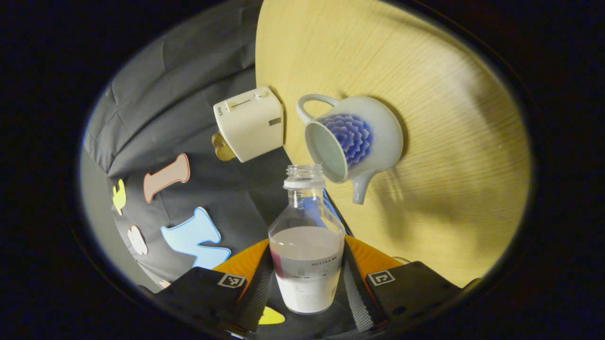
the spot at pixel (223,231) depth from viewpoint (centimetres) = 45
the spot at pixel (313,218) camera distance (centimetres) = 11
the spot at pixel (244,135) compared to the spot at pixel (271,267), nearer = spot at pixel (271,267)
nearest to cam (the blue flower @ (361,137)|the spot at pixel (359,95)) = blue flower @ (361,137)
